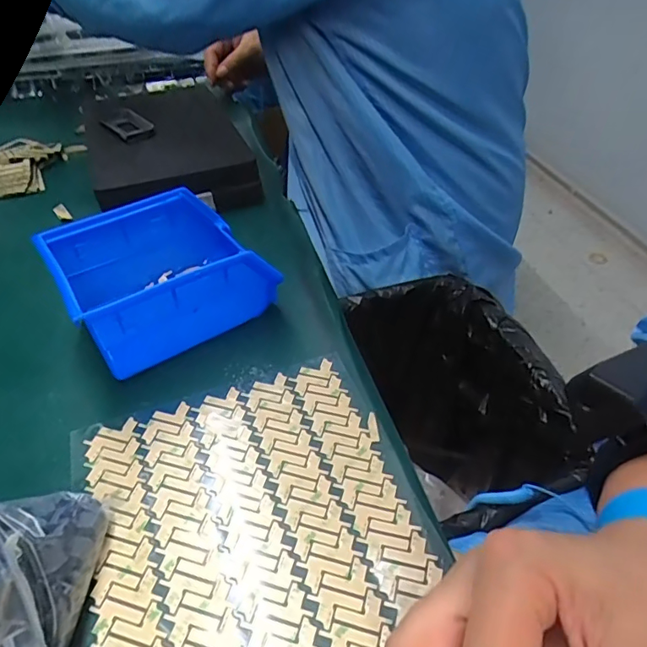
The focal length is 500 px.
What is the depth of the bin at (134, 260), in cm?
37.0
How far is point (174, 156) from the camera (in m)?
0.537
